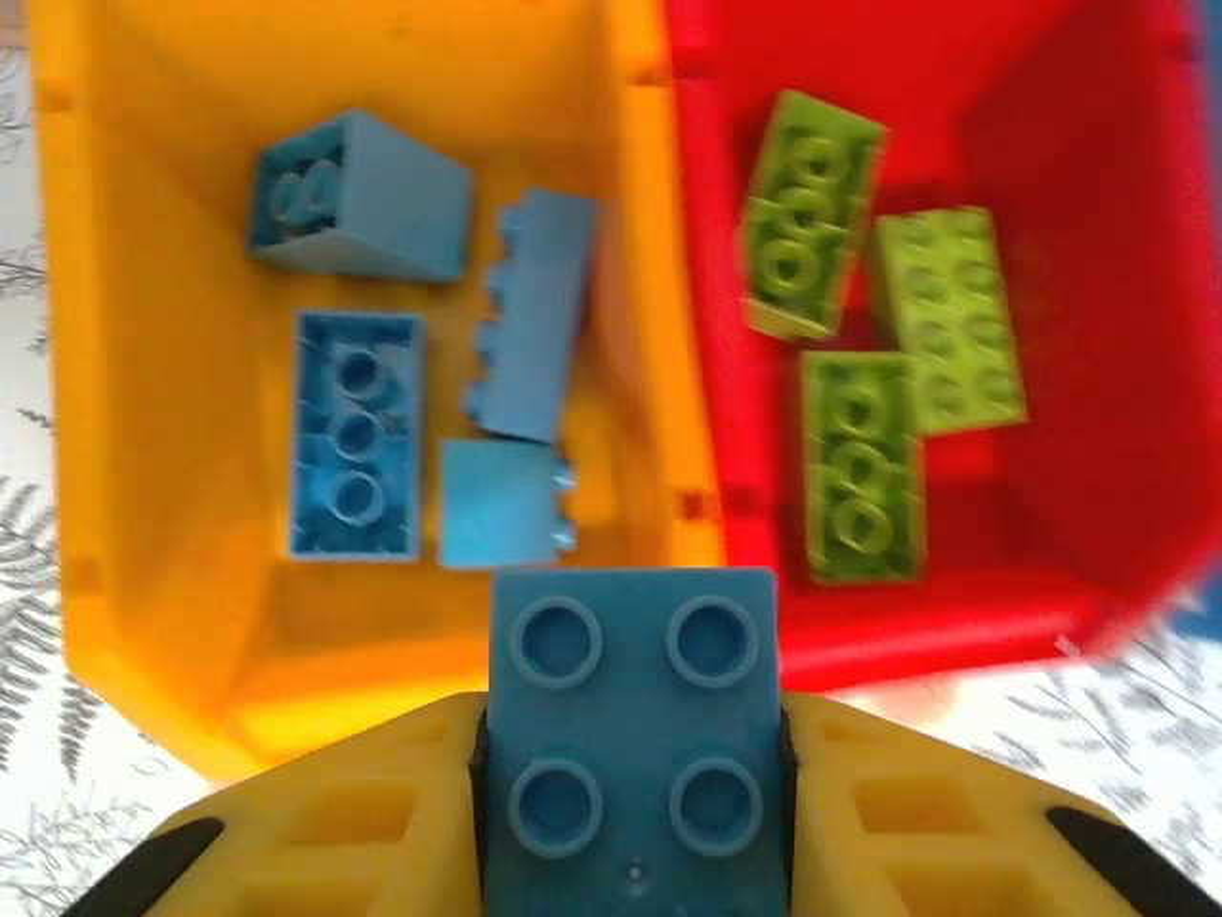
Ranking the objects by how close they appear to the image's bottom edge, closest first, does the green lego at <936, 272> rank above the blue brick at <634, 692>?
no

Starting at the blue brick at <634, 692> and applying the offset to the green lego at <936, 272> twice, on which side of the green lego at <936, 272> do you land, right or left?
right

